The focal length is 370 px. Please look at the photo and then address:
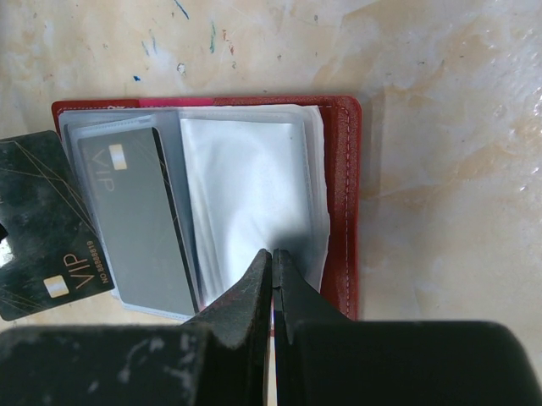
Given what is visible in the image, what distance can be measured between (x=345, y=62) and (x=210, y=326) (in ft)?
0.311

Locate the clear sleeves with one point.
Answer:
(247, 186)

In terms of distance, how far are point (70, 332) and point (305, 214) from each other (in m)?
0.106

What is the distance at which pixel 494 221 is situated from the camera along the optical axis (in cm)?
11.5

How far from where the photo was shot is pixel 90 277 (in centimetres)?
18.7

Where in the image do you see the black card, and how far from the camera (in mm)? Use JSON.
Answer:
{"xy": [31, 211], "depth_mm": 174}

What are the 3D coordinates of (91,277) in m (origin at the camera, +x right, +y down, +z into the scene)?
(-0.091, 0.038, 0.187)

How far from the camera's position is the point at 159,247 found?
6.47 inches

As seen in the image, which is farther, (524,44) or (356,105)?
(356,105)

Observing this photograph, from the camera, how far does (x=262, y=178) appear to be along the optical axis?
138 mm

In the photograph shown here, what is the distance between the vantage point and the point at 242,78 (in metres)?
0.142

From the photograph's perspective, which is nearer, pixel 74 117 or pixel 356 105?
pixel 356 105

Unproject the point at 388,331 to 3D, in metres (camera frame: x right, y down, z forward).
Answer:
(0.011, 0.012, 0.033)

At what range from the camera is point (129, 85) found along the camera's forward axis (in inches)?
6.64

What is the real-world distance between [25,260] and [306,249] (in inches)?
5.36

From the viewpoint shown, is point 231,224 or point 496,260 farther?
point 231,224

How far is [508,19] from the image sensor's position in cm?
9.9

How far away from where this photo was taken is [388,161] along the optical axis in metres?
0.125

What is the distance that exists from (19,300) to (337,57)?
0.183 meters

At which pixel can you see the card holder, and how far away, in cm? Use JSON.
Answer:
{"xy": [343, 194], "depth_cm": 13.3}
